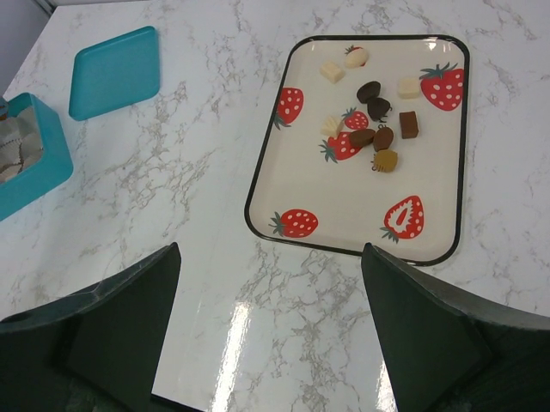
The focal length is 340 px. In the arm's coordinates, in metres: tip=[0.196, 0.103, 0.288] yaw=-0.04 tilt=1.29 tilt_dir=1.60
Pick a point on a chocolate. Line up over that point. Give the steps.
Chocolate: at (407, 118)
Going straight down, the gripper lands at: (327, 315)
Error right in the image ≈ 0.128 m
Error up in the image ≈ 0.248 m
Image right, in the arm's axes = (cos(yaw), sin(yaw)) = (cos(-0.04), sin(-0.04)) = (0.999, -0.040)
Image up, in the arm's axes = (-sin(yaw), cos(yaw)) = (0.040, 0.999)
Move = error right * image right + error up * image up = 0.128 * (0.999, -0.040) + 0.248 * (0.040, 0.999) = (0.138, 0.243) m
New position = tip + move = (0.196, 0.103) + (0.138, 0.243) = (0.334, 0.346) m
Length of the move = sqrt(0.138^2 + 0.243^2) = 0.279 m
Already lined up (within 0.02 m)? 0.279 >= 0.02, so no
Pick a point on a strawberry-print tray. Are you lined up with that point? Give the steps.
Strawberry-print tray: at (321, 195)
Going straight down, the gripper lands at: (327, 315)
Error right in the image ≈ 0.004 m
Error up in the image ≈ 0.155 m
Image right, in the arm's axes = (cos(yaw), sin(yaw)) = (cos(-0.04), sin(-0.04)) = (0.999, -0.040)
Image up, in the arm's axes = (-sin(yaw), cos(yaw)) = (0.040, 0.999)
Move = error right * image right + error up * image up = 0.004 * (0.999, -0.040) + 0.155 * (0.040, 0.999) = (0.010, 0.155) m
New position = tip + move = (0.196, 0.103) + (0.010, 0.155) = (0.206, 0.258) m
Length of the move = sqrt(0.010^2 + 0.155^2) = 0.155 m
Lined up (within 0.02 m)? 0.155 >= 0.02, so no
